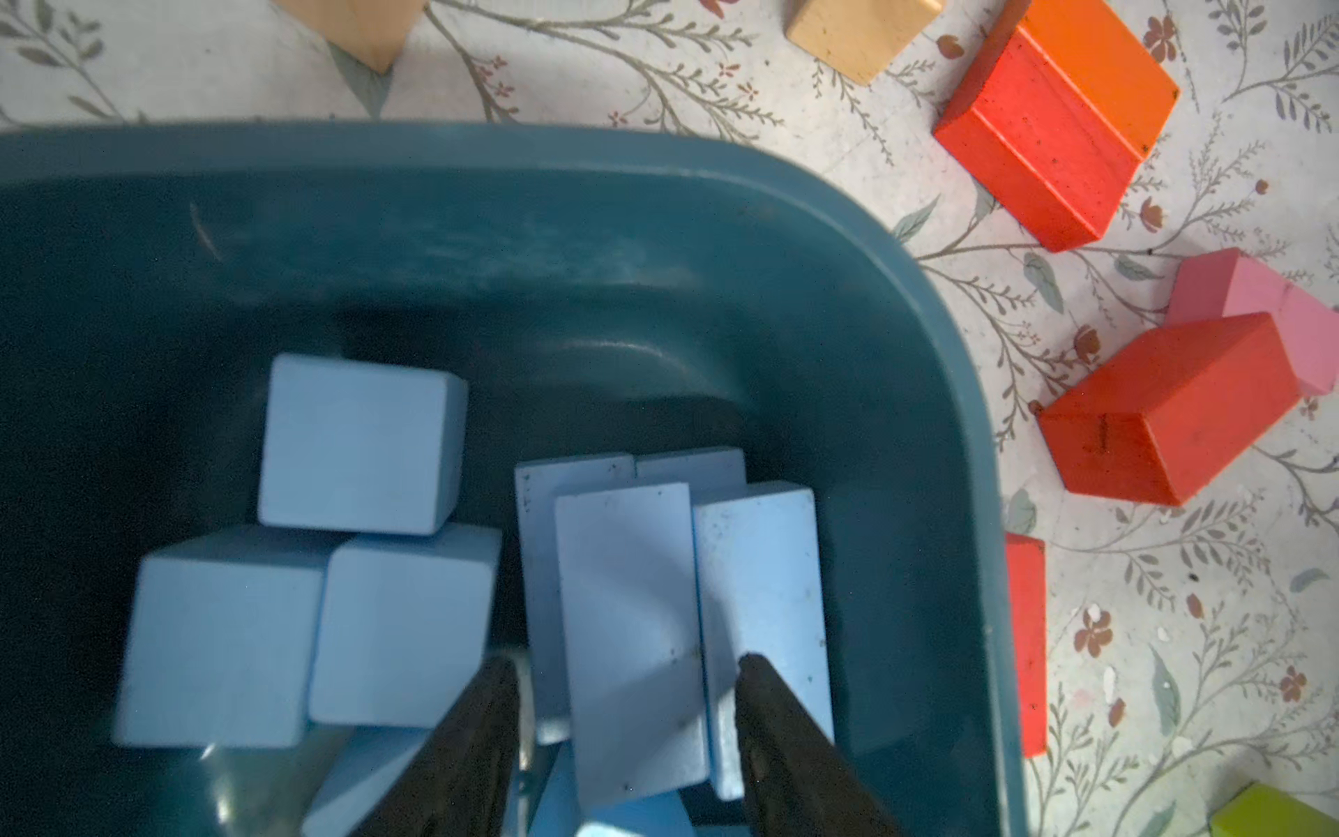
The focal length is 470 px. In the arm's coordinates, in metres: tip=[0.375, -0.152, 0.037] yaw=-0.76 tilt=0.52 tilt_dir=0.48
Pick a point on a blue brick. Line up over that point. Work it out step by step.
Blue brick: at (630, 580)
Going straight down, the gripper lands at: (638, 679)
Gap right in the image ≈ -0.002 m
Gap up in the image ≈ 0.019 m
Image right, in the arm's axes = (cos(yaw), sin(yaw)) = (cos(-0.76), sin(-0.76)) = (0.725, -0.689)
Image up, in the arm's axes = (-sin(yaw), cos(yaw)) = (0.689, 0.725)
Move = gap right * image right + gap up * image up = -0.002 * (0.725, -0.689) + 0.019 * (0.689, 0.725) = (0.012, 0.015) m
Target = tip + move = (0.375, -0.152) + (0.012, 0.015) = (0.387, -0.137) m
Distance to move = sqrt(0.012^2 + 0.015^2) = 0.019 m
Lined up before moving (within 0.02 m)? 0.019 < 0.02, so yes
